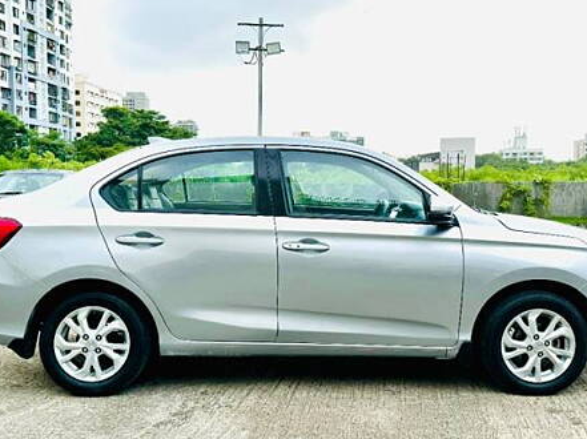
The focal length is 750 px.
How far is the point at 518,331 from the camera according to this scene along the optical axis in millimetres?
4704

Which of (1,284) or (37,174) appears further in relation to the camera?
(37,174)

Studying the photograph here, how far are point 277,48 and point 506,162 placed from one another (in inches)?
310

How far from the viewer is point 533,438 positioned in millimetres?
4021

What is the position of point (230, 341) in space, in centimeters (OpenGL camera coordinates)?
(-39, -76, -469)

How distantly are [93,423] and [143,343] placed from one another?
58 cm

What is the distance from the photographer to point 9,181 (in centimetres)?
1315

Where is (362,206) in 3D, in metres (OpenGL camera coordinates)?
(0.44, 0.08, -4.76)

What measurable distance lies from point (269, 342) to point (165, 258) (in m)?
0.83

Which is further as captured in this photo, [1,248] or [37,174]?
[37,174]

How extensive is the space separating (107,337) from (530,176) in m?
14.4

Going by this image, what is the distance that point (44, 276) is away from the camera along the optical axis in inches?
181

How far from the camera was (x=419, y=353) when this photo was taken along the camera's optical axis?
15.5 feet

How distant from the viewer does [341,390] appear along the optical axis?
192 inches

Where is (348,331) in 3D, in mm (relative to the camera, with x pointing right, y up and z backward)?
(340, -700, -4646)

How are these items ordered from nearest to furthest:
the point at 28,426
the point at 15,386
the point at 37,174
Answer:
the point at 28,426, the point at 15,386, the point at 37,174

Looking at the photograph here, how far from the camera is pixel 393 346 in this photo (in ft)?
15.4

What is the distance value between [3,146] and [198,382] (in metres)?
61.6

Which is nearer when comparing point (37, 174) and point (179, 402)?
point (179, 402)

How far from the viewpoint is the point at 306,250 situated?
4586mm

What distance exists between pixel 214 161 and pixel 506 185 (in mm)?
12668

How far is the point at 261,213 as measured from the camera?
4.69 metres

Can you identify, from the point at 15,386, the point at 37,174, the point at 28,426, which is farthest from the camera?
the point at 37,174
